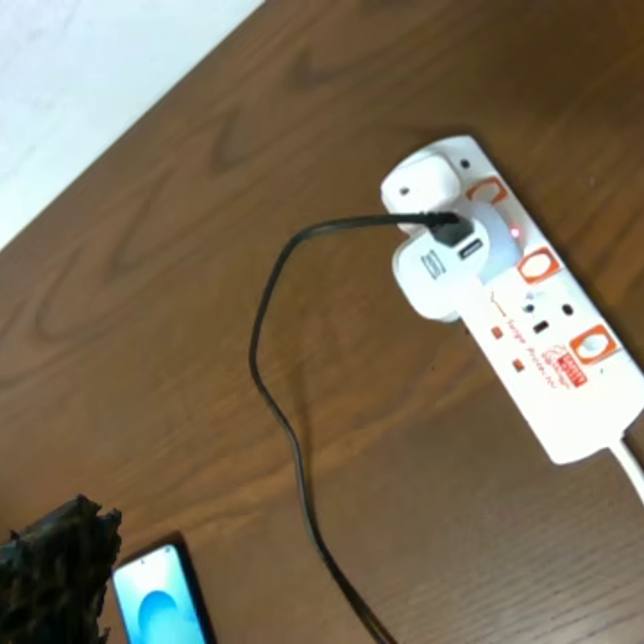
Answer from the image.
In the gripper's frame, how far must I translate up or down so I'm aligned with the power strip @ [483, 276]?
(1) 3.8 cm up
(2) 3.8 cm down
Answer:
(2)
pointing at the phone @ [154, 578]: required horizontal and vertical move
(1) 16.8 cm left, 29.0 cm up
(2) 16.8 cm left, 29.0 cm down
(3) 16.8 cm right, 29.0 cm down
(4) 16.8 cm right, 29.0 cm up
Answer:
(2)
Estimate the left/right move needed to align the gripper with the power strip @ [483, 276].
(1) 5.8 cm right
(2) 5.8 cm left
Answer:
(1)
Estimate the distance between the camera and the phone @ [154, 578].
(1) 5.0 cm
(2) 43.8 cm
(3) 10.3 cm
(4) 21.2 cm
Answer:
(2)
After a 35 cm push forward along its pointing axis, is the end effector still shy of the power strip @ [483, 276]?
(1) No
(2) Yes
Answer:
(1)
